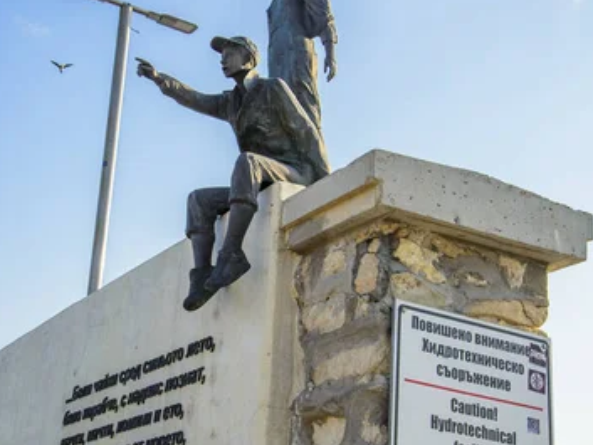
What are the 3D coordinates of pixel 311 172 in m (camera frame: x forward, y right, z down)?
(5.13, 0.07, -0.24)

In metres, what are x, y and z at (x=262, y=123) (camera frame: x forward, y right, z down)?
(5.20, -0.16, -0.48)

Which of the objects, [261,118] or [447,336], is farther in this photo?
[261,118]

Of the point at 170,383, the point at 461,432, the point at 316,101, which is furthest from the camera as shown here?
the point at 316,101

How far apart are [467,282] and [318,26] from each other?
2954 millimetres

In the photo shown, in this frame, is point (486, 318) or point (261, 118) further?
point (261, 118)

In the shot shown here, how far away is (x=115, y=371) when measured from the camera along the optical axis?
18.4ft

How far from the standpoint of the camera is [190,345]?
4954 millimetres

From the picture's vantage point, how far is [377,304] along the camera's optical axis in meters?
4.09

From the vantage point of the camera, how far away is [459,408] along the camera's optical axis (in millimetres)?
4038

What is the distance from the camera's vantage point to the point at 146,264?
18.4 feet

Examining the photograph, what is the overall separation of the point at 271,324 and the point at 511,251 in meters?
1.05

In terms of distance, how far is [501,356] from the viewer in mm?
4233

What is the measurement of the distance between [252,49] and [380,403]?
212 centimetres

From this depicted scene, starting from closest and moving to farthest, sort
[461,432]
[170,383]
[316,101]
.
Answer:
[461,432] < [170,383] < [316,101]

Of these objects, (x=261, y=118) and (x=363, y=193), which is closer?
(x=363, y=193)

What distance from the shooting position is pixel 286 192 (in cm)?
476

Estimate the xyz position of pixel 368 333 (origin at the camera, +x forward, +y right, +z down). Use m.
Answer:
(4.06, 0.27, 0.42)

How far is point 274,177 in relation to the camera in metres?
4.82

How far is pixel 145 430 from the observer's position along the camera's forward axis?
201 inches

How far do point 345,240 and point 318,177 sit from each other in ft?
2.78

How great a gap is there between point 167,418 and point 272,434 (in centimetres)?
84

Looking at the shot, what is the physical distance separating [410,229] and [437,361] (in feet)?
1.80
